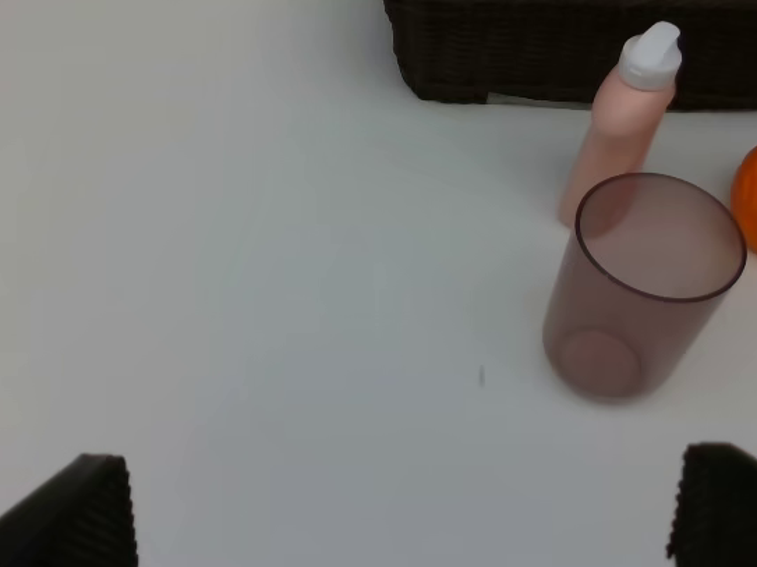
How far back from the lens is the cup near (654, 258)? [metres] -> 0.379
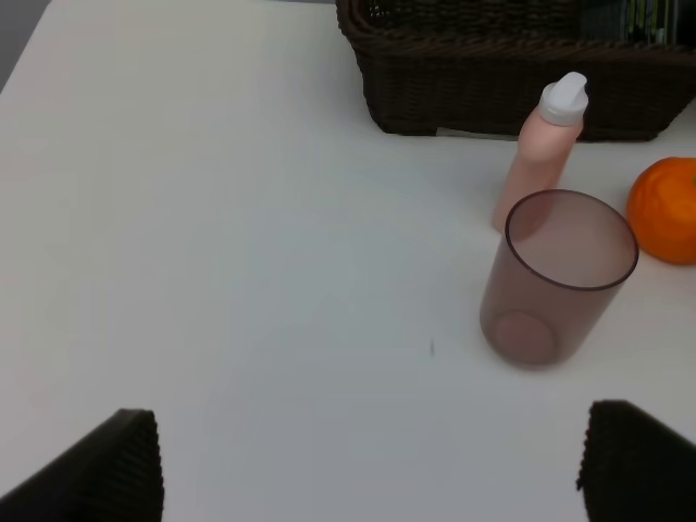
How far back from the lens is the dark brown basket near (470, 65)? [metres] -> 0.456
